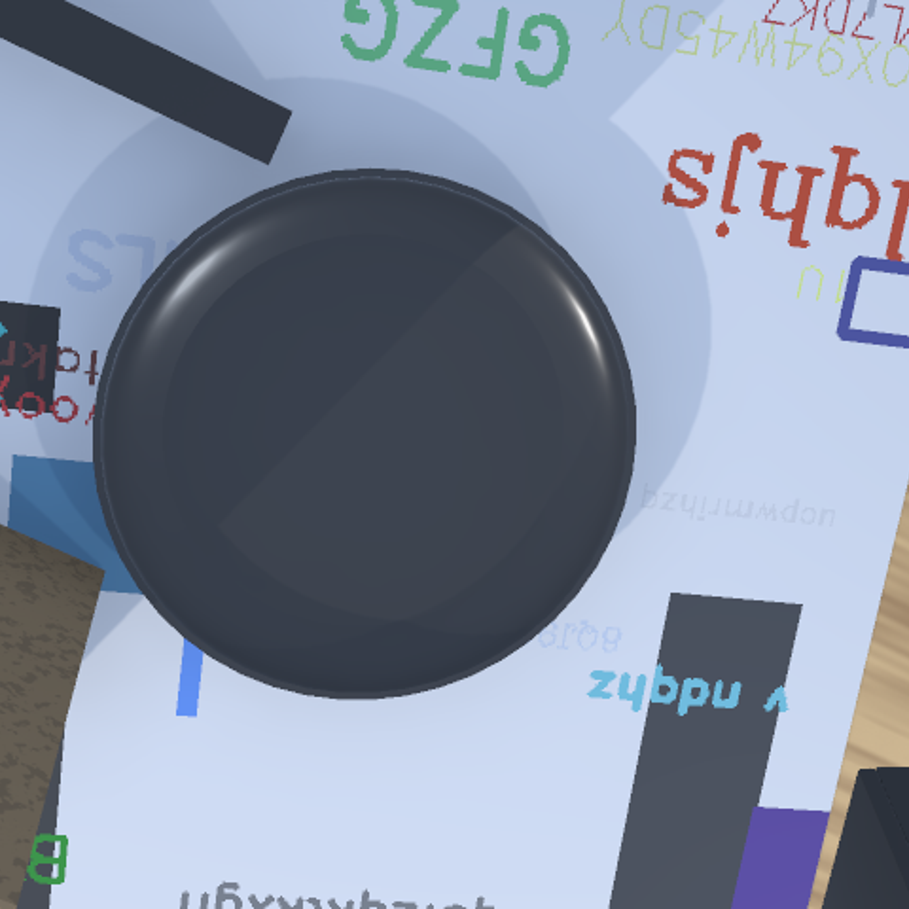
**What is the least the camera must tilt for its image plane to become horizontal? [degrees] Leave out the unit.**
17

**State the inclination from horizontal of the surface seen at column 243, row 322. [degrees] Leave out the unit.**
0

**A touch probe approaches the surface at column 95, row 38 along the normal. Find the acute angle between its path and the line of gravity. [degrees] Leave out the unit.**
0

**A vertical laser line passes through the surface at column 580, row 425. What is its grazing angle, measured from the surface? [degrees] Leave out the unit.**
69

